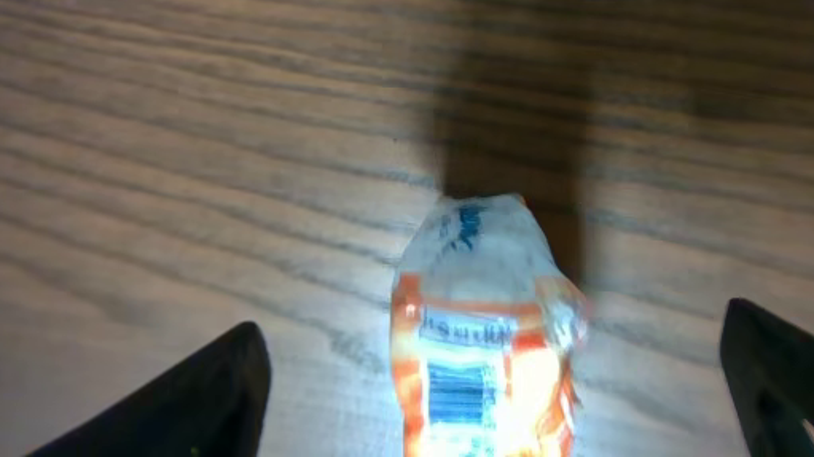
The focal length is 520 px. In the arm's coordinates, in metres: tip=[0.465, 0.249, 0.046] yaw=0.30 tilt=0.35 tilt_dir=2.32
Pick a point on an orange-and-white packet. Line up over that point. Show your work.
Orange-and-white packet: at (489, 308)
Spot straight below the gripper: (478, 357)
Gap right in the picture: about 0.002 m
Gap up in the picture: about 0.009 m
Picture right, in the arm's axes = (cos(yaw), sin(yaw)) = (cos(0.30), sin(0.30)) = (0.955, 0.296)
Picture up, in the arm's axes = (-sin(yaw), cos(yaw)) = (-0.296, 0.955)
Move = gap right * picture right + gap up * picture up = 0.002 * (0.955, 0.296) + 0.009 * (-0.296, 0.955) = (-0.001, 0.009) m
Target = tip + move = (0.465, 0.249) + (-0.001, 0.009) = (0.464, 0.258) m
Distance to move = sqrt((-0.001)^2 + 0.009^2) = 0.009 m
Lined up before moving (within 0.02 m)? 0.009 < 0.02, so yes
